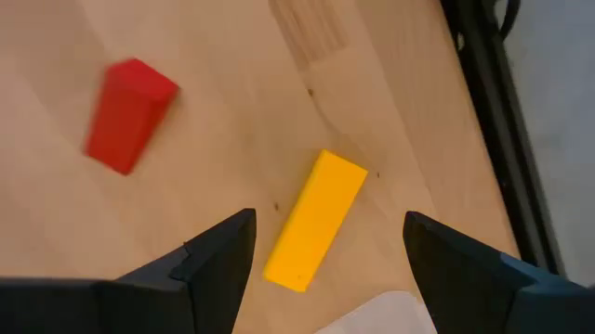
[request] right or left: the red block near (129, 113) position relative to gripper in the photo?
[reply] left
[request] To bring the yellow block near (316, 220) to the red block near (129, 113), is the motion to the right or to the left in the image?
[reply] left
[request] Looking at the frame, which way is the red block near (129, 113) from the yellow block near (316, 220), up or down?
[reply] up
